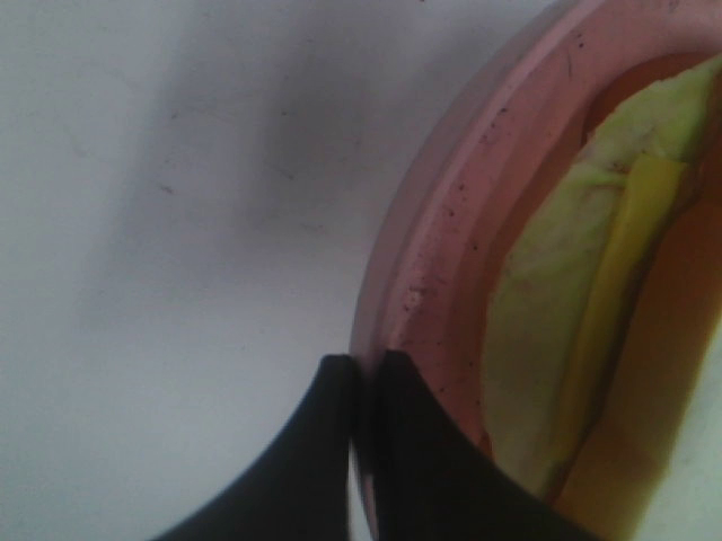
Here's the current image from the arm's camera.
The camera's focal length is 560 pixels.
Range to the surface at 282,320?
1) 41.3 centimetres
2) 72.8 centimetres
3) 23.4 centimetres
3) 23.4 centimetres
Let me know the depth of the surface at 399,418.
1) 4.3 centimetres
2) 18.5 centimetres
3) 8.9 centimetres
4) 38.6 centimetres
3) 8.9 centimetres
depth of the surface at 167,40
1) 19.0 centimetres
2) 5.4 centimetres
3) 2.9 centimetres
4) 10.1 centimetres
1) 19.0 centimetres
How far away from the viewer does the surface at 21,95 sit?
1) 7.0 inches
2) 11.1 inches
1) 7.0 inches
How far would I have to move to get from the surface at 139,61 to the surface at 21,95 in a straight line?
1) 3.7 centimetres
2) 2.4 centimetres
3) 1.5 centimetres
1) 3.7 centimetres
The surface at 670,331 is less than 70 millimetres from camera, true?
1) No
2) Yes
1) No
